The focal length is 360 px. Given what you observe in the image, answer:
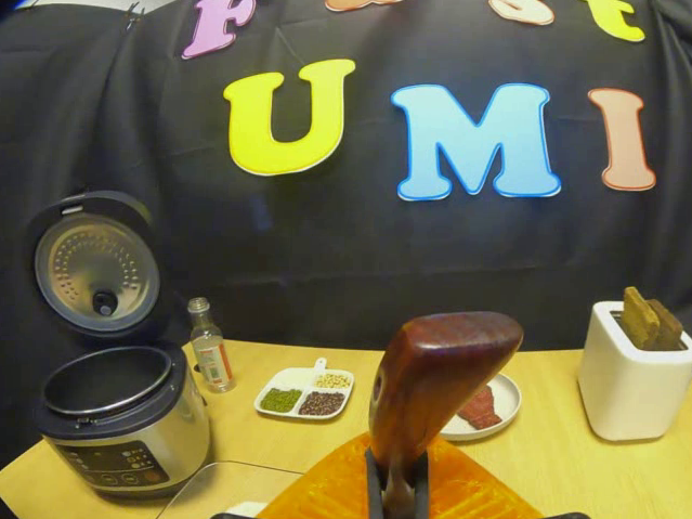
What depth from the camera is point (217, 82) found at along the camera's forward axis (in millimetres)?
817

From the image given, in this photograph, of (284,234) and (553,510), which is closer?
(553,510)

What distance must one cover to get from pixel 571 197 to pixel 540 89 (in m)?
0.32

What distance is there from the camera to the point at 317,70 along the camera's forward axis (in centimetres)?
75.3

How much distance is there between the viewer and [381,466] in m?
0.10

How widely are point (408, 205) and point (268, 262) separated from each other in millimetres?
379

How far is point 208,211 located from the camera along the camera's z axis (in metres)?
0.87

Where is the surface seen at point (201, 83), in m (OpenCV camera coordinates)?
(-0.438, -0.577, 0.825)

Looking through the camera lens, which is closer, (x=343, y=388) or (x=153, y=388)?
(x=153, y=388)

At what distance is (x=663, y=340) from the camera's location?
10.91 inches

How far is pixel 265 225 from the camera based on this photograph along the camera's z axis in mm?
850

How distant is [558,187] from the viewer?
2.271 ft

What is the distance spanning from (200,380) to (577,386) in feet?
2.32

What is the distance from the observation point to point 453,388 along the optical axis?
78mm

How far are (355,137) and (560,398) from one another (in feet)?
2.45

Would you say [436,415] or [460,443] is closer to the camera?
[436,415]

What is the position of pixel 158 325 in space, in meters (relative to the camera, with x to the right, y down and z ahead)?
(-0.288, 0.105, 0.464)

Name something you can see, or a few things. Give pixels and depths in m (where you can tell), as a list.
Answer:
- wooden table (656, 508)
- wooden spoon (434, 377): 0.076 m
- white chopstick holder (635, 383): 0.266 m
- rice cooker (123, 420): 0.254 m
